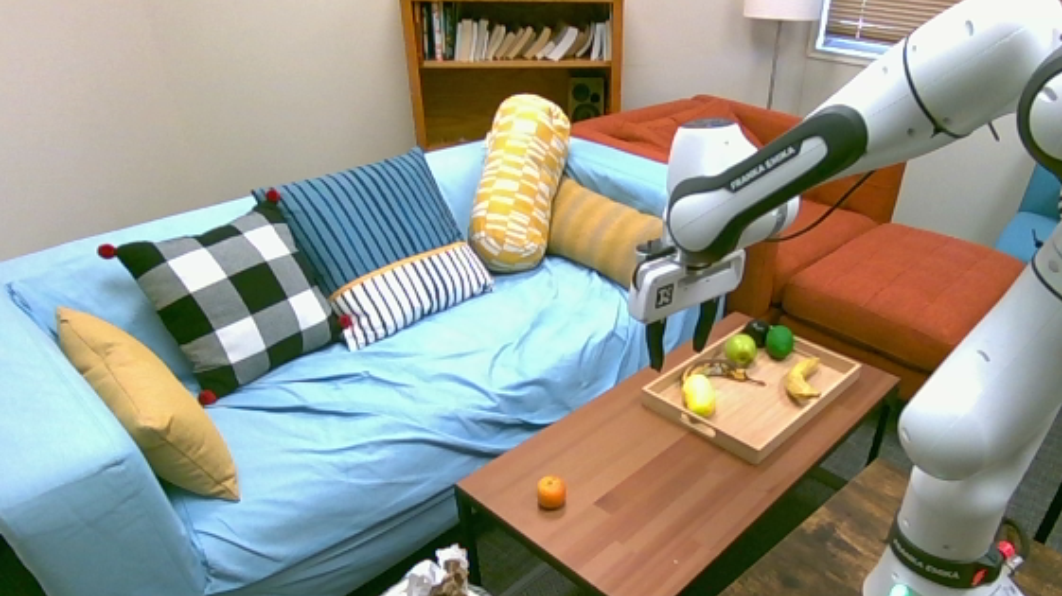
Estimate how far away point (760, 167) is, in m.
0.792
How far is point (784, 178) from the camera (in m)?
0.781
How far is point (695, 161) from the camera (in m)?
0.934
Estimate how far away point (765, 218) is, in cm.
89.0
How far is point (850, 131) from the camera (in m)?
0.729
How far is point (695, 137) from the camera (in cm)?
92.4
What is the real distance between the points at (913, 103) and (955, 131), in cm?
5.6
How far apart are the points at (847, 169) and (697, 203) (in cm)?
16.5
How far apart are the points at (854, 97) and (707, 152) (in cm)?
22.7
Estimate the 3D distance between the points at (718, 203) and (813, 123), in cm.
13.2
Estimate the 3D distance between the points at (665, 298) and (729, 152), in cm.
20.8
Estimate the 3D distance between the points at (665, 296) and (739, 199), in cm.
23.1
